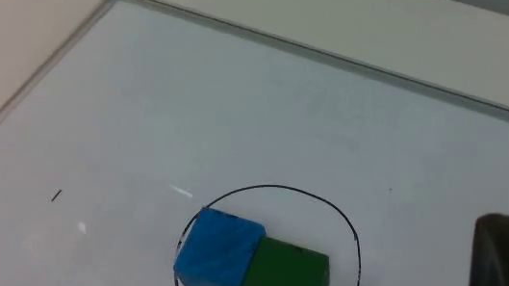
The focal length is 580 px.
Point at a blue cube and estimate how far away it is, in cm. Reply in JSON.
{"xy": [212, 263], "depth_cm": 39.9}
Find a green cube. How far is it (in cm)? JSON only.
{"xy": [287, 276], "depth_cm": 39.1}
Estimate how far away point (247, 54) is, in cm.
59.1
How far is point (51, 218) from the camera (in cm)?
49.1
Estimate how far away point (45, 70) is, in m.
0.60
